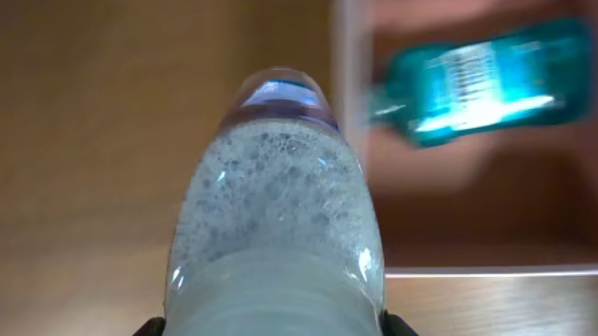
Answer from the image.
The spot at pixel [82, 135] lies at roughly 352 mm from the camera.
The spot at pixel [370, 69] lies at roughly 348 mm from the camera.
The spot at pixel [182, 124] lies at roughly 353 mm from the camera.
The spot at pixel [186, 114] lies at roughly 352 mm from the camera.
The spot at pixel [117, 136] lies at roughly 353 mm from the camera.
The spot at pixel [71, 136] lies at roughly 352 mm from the camera.
